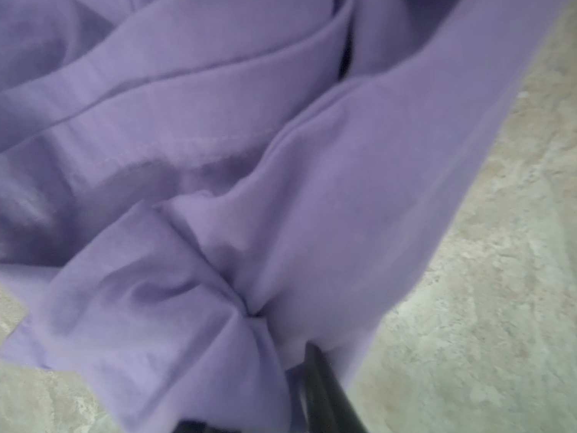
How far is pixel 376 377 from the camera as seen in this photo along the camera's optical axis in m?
0.15

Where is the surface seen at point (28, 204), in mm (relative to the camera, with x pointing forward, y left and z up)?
(76, 83, 4)

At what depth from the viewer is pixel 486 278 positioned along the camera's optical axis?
0.13 metres

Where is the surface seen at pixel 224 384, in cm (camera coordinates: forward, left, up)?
(6.5, 1.7, -4.0)

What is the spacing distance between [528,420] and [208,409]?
0.18 metres

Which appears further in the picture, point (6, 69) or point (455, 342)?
point (455, 342)

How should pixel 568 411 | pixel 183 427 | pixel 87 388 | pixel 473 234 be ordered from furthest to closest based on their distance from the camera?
pixel 87 388 → pixel 568 411 → pixel 473 234 → pixel 183 427

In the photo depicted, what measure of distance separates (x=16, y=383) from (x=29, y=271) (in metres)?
0.24

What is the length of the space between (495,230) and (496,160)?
0.03m

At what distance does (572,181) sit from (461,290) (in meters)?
0.06

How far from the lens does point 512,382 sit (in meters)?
0.14

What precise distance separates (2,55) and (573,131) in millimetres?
213

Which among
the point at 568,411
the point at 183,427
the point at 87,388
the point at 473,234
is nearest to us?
the point at 183,427

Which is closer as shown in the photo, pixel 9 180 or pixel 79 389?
pixel 9 180

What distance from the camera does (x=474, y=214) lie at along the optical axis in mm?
119

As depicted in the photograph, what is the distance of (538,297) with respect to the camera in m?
0.13

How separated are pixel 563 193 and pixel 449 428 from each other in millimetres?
132

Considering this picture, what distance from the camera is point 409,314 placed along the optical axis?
0.14 meters

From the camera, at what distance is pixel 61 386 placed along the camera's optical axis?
0.654 feet

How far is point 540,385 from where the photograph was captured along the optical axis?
140mm

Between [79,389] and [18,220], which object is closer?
[18,220]

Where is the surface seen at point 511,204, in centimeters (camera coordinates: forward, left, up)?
(11.6, -9.4, 0.5)

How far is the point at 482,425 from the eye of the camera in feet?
0.50
